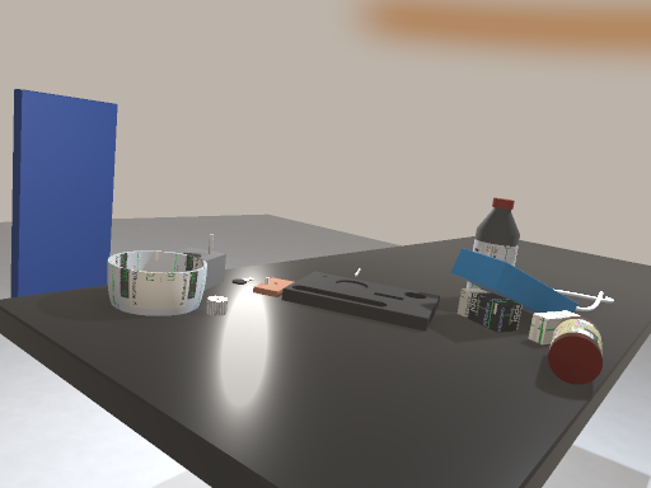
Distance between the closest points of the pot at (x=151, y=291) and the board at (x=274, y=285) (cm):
8 cm
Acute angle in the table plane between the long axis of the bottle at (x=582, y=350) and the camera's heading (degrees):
25 deg
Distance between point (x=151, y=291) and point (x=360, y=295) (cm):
27 cm
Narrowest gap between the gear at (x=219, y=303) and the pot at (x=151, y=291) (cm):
1 cm
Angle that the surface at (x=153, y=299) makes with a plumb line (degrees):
7 deg
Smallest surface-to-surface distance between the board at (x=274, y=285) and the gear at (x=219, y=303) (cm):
9 cm
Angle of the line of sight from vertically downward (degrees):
80 deg
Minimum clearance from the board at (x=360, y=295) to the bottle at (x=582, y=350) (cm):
14 cm
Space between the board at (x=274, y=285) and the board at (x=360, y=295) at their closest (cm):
1 cm
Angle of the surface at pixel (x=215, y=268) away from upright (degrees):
0 deg
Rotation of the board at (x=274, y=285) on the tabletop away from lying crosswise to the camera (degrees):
73 deg
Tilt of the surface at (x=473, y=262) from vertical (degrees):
21 deg
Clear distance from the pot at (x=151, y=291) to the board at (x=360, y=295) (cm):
10 cm
